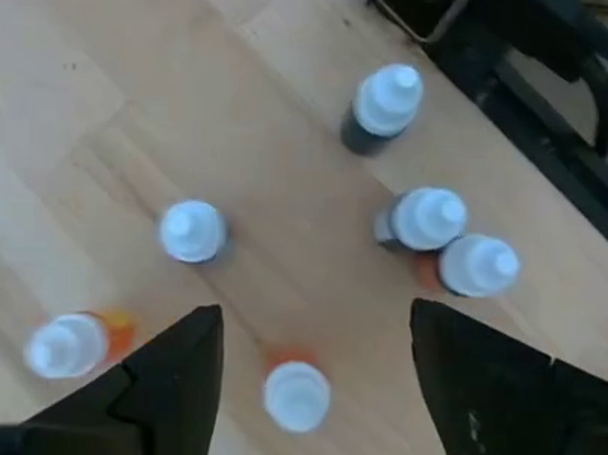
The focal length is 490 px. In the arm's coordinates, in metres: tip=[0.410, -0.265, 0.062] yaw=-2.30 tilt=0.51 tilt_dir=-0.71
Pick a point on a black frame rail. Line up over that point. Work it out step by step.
Black frame rail: pixel (567, 148)
Spot straight below the gripper: (301, 313)
Error right in the image ≈ 0.095 m
Error up in the image ≈ 0.057 m
Image right, in the arm's axes = (cos(yaw), sin(yaw)) = (cos(-2.30), sin(-2.30)) = (-0.666, -0.746)
Image up, in the arm's axes = (-sin(yaw), cos(yaw)) = (0.746, -0.666)
Move = error right · image right + error up · image up = 0.095 · (-0.666, -0.746) + 0.057 · (0.746, -0.666) = (-0.021, -0.109) m
Target = tip + move = (0.410, -0.265) + (-0.021, -0.109) = (0.389, -0.374) m
Distance to move = √((-0.021)² + (-0.109)²) = 0.111 m
Lined up to begin with (within 0.02 m)? 0.111 ≥ 0.02, so no
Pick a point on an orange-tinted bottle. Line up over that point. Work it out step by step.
Orange-tinted bottle: pixel (298, 395)
Spot straight below the gripper: (301, 313)
Error right in the image ≈ -0.003 m
Error up in the image ≈ -0.021 m
Image right, in the arm's axes = (cos(yaw), sin(yaw)) = (cos(-2.30), sin(-2.30)) = (-0.666, -0.746)
Image up, in the arm's axes = (-sin(yaw), cos(yaw)) = (0.746, -0.666)
Move = error right · image right + error up · image up = -0.003 · (-0.666, -0.746) + (-0.021) · (0.746, -0.666) = (-0.014, 0.016) m
Target = tip + move = (0.410, -0.265) + (-0.014, 0.016) = (0.396, -0.249) m
Distance to move = √((-0.014)² + 0.016²) = 0.021 m
Lined up to begin with (within 0.02 m)? 0.021 ≥ 0.02, so no
